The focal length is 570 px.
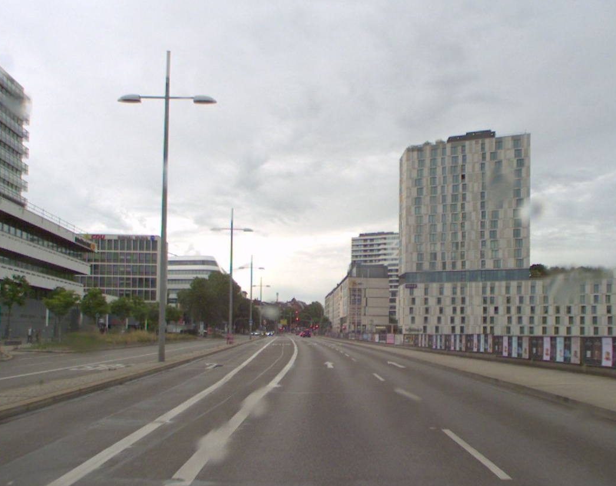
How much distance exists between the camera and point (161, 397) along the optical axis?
13702 mm

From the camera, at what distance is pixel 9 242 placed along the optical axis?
75809 millimetres

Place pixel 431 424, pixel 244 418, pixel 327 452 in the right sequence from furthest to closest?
pixel 244 418
pixel 431 424
pixel 327 452

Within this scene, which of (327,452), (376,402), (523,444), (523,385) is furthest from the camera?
(523,385)

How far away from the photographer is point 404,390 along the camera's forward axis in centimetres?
1498

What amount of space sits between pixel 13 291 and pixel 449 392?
67.4 m

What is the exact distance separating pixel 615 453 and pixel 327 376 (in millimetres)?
13712

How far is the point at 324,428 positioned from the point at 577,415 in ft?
16.3

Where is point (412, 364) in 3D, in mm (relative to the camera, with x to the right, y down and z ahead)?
(5287, 6031, 27840)

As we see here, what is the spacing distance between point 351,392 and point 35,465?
8.97m

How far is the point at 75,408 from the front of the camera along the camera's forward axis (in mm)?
11898

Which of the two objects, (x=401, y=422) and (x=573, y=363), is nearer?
(x=401, y=422)

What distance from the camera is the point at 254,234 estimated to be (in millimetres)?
63075

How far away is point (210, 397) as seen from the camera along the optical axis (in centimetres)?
1366

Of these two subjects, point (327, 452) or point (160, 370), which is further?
point (160, 370)

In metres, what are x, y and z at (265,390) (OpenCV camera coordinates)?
(-1.09, 3.96, 15.01)

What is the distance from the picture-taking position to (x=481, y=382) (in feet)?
57.0

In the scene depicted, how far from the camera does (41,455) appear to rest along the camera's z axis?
7.24 meters

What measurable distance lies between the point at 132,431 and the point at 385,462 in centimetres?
452

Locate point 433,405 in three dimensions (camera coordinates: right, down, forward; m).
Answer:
(2.73, 3.47, 11.88)

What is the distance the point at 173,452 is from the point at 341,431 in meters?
2.75

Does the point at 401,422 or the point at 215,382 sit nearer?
the point at 401,422

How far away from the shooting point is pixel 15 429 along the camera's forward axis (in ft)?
30.7
